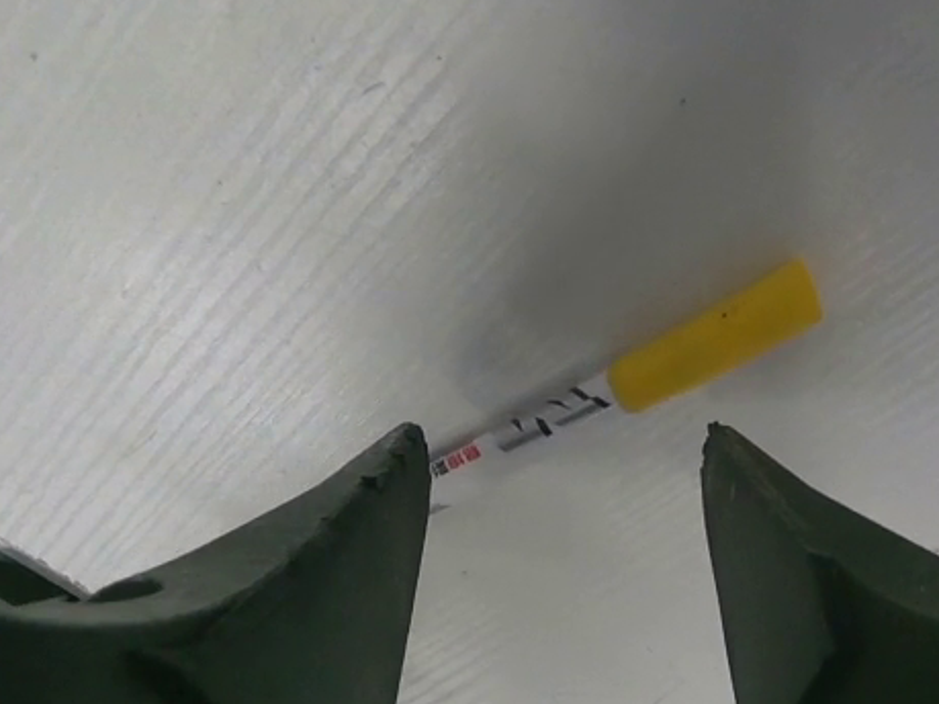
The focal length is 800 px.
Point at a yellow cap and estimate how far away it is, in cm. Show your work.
Location: (772, 310)
Opposite edges: (616, 398), (814, 287)
Apparent span = sqrt((814 - 616)^2 + (398 - 287)^2) = 227 px
Real span ≈ 4.3 cm
Depth = focal length * real span / apparent span = 800 * 4.3 / 227 = 15.2 cm
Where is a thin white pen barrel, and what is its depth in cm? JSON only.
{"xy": [582, 402], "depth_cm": 16.0}
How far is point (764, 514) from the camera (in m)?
0.102
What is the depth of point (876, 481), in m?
0.169
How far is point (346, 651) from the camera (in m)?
0.095
